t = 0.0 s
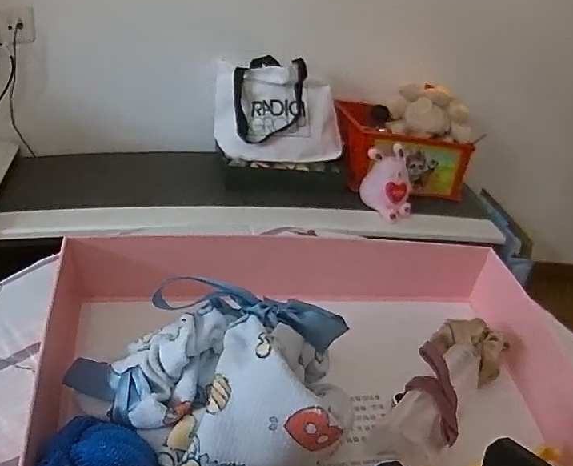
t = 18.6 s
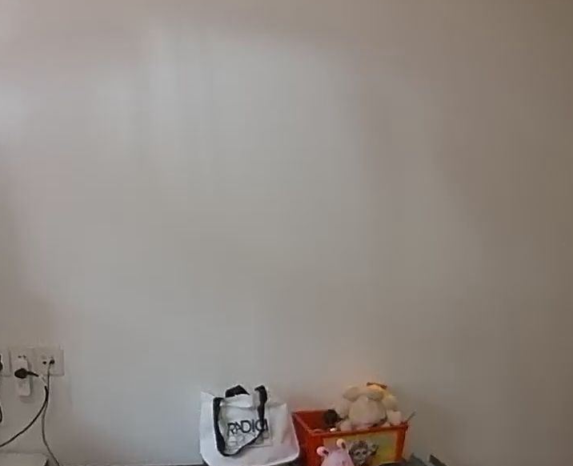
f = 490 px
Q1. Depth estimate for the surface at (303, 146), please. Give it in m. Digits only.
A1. 1.641

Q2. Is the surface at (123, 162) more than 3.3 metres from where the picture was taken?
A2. Nope

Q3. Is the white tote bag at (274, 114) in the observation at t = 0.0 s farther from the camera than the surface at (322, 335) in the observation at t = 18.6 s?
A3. Nope

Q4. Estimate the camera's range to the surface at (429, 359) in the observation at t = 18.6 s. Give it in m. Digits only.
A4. 1.696

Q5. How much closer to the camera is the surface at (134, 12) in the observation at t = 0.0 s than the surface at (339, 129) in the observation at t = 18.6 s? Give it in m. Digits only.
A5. 0.591

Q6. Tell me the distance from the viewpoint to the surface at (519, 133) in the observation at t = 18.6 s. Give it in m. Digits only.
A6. 1.840

